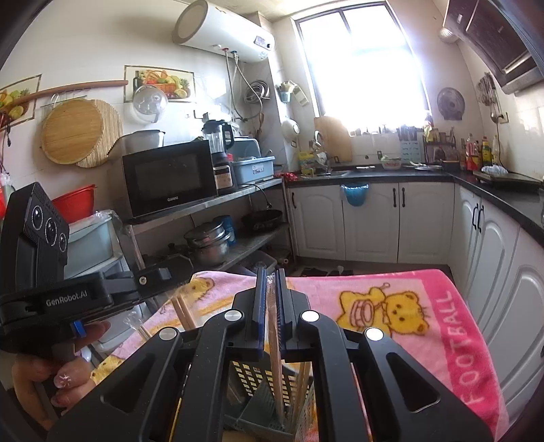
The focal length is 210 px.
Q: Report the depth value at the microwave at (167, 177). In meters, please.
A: around 0.758 meters
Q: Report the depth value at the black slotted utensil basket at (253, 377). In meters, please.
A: around 0.210 meters
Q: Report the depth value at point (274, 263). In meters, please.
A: around 1.346 meters
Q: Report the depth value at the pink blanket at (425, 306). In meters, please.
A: around 0.339 meters
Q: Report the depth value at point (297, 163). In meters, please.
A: around 1.962 meters
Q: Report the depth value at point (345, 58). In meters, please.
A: around 1.507 meters
